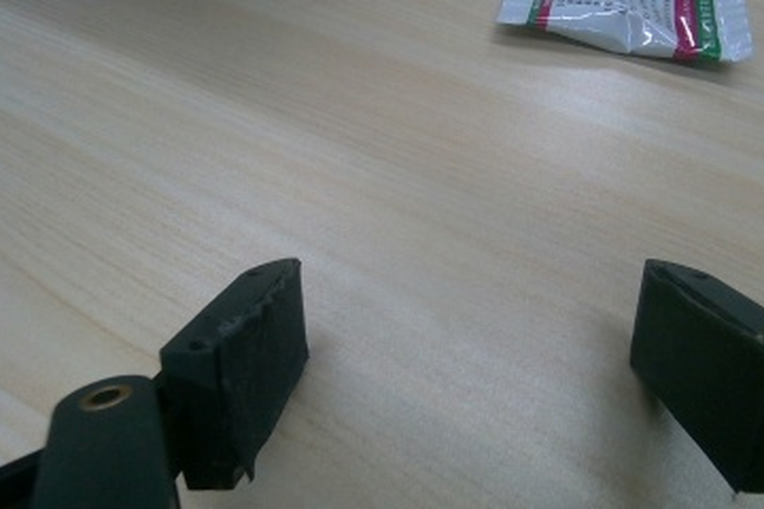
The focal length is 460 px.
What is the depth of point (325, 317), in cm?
10.8
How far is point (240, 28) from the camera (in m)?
0.17
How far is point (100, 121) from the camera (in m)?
0.14
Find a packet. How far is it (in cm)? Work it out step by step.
Position in the image: (669, 28)
Opposite edges: (546, 30), (750, 30)
Size in the image = 750 - 546 = 204 px
True size ~ 7.0 cm
Distance from the camera = focal length * true size / size in the image = 460 * 7.0 / 204 = 15.8 cm
